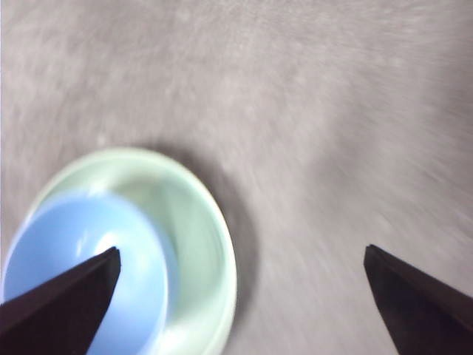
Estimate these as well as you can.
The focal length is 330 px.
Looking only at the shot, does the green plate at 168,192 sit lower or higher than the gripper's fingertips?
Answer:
In the shot, the green plate at 168,192 appears higher than the gripper's fingertips.
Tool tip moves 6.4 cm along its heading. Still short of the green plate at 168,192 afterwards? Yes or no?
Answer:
yes
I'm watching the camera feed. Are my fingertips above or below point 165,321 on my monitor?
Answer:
The fingertips appear above point 165,321 in the photo.
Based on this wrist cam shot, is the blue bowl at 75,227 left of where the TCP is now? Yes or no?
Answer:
yes
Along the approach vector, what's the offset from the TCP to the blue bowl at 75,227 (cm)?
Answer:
Close to 12.7 cm.
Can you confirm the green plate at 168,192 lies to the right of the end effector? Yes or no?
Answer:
no
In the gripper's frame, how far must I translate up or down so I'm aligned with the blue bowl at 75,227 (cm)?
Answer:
The TCP, moving up or down in gripper coordinates to center on the blue bowl at 75,227, needs to go 6.0 cm down.
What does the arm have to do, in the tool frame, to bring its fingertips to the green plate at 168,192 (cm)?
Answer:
It's 6.2 cm to the left, 4.0 cm down and 14.7 cm forward in the gripper's frame.
